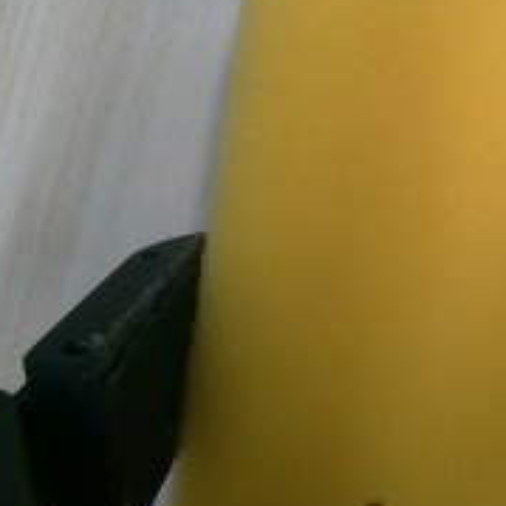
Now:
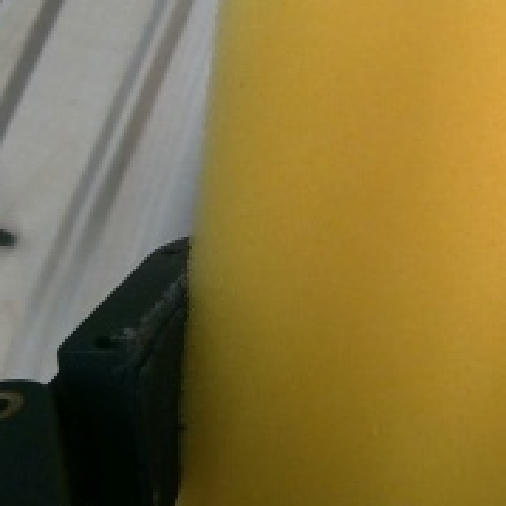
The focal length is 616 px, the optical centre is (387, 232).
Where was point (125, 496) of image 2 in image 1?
on the gripper
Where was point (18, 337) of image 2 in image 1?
out of view
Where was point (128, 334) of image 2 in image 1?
on the gripper
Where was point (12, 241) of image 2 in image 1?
out of view
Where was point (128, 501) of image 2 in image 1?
on the gripper
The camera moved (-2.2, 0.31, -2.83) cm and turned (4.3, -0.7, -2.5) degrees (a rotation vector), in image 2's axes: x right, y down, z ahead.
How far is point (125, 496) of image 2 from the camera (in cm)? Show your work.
Same point in image 1: it moves with the camera, so can't triangulate
Estimated depth ≈ 6.9 cm
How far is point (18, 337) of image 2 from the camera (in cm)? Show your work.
Same point in image 1: out of view, so can't triangulate
Estimated depth ≈ 14.6 cm
